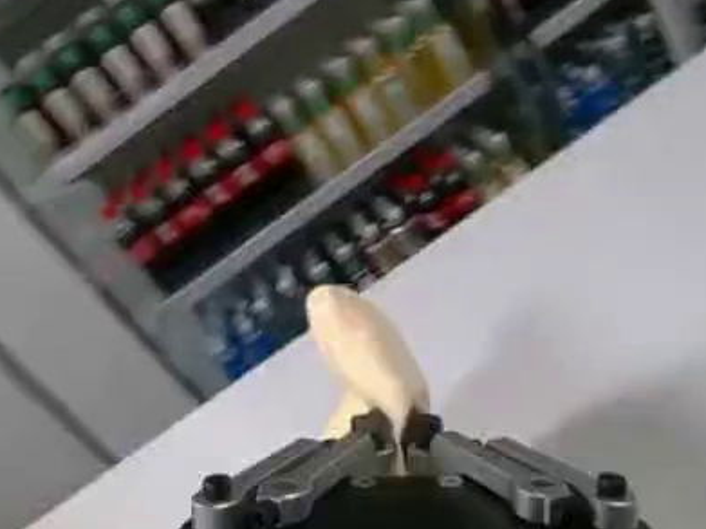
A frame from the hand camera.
Tell me the distance from the viewpoint to pixel column 102, row 49. Tell me briefly. -> Maybe 1.20 m.
Which one is closer up, pixel column 508, row 69 or pixel column 105, row 159? Tell me briefly. -> Closer: pixel column 508, row 69
Is it pixel column 277, row 8 or pixel column 13, row 242 that's farther from the camera? Tell me briefly. -> That's pixel column 13, row 242.
the camera and pixel column 625, row 437 more than 0.2 m apart? -> Yes.
I'm wondering how far pixel column 277, row 8 is from pixel column 418, row 17. Tell me briefly. -> Close to 0.30 m.
How far does the camera sit from pixel column 418, row 17? Tell me briefly. -> The camera is 1.27 m from pixel column 418, row 17.
what's the real distance pixel column 508, row 69 to pixel column 13, row 242
Tell me briefly. -> They're about 1.48 m apart.
